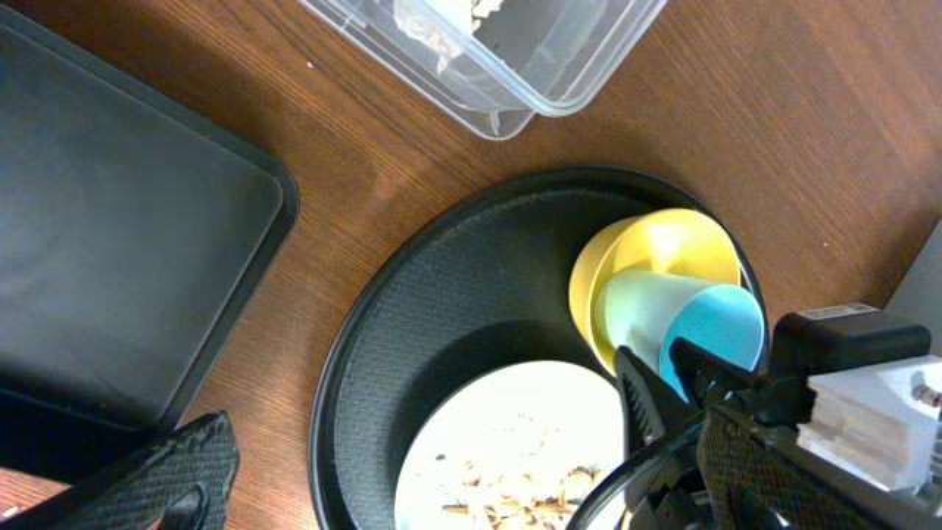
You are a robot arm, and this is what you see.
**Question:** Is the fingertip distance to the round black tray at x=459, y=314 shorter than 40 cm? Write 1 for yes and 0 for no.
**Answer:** 1

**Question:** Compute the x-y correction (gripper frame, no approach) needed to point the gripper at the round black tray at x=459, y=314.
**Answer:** 0.8 cm left; 9.7 cm down

